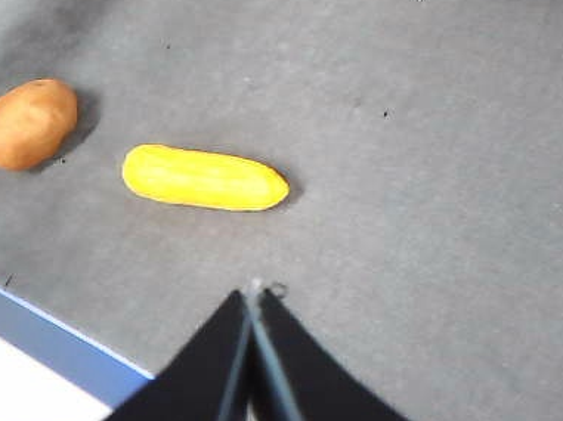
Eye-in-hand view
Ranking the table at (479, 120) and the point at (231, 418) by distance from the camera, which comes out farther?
The table at (479, 120).
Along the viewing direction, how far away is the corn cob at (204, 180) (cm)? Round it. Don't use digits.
Forty-nine centimetres.
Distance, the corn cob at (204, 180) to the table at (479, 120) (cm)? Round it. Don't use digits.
Twenty-one centimetres.
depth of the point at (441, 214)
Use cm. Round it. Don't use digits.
Forty-eight centimetres.
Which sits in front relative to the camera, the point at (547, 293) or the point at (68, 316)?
The point at (547, 293).
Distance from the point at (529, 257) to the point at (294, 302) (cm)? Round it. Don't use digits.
Sixteen centimetres.
